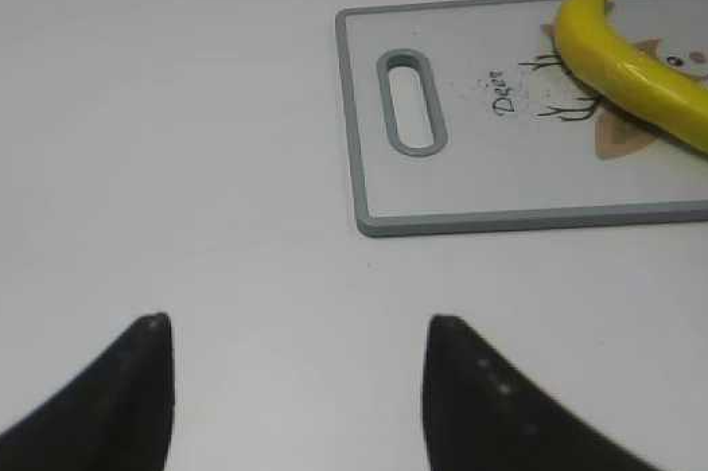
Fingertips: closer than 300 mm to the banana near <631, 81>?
no
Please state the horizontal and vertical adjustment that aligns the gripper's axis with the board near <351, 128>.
right 4.2 cm, down 5.1 cm
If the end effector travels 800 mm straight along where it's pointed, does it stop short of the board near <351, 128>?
no
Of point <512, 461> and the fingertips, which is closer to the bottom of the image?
point <512, 461>
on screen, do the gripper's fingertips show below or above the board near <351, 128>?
below
